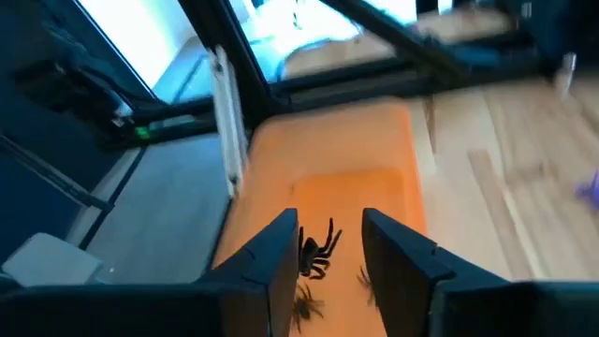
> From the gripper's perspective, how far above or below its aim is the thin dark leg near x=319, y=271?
0.102 meters down
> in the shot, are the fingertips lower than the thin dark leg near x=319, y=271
No
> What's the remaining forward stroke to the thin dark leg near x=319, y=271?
Approximately 0.096 meters
